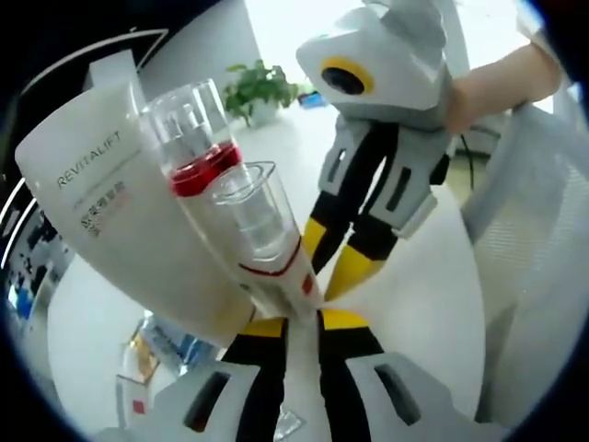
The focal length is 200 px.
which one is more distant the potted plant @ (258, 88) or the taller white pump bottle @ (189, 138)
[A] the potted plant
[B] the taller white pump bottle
[A]
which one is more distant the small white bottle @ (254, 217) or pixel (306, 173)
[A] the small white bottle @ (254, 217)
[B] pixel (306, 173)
[B]
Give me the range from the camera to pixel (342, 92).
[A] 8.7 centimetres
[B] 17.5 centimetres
[A]
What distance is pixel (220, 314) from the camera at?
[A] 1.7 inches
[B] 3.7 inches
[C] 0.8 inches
[B]
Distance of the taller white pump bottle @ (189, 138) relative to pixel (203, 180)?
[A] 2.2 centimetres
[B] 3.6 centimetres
[A]
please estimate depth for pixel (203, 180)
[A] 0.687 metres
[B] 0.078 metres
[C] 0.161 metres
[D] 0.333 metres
[B]
